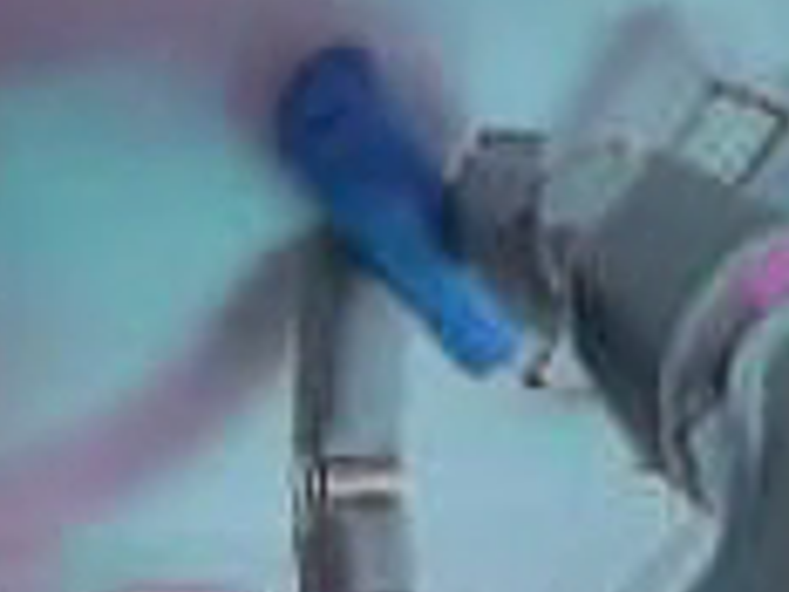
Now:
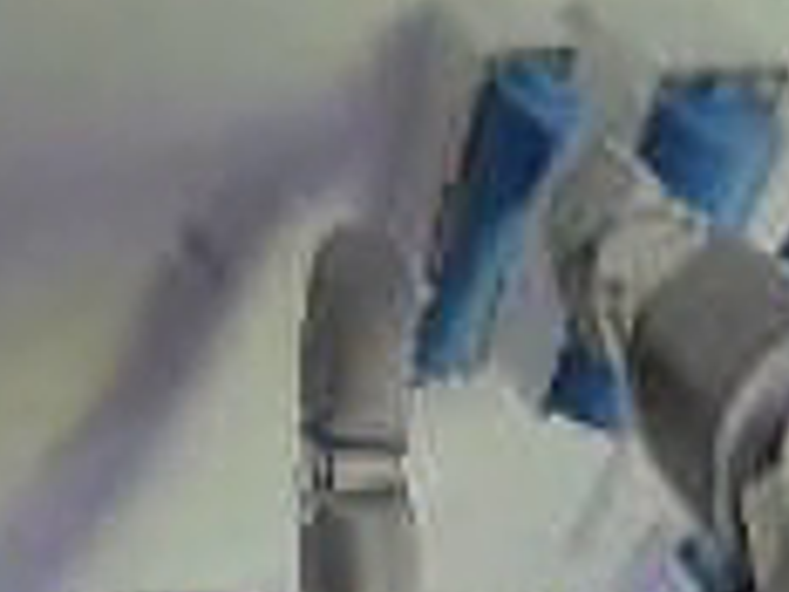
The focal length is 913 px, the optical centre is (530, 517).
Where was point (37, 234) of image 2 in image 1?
[212, 65]
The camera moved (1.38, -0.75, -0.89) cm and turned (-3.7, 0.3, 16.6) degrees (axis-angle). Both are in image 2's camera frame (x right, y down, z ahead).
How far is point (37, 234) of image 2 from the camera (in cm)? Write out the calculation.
Same point in image 1: (212, 65)
Lens distortion: too large to triangulate
Estimated depth: about 10.7 cm
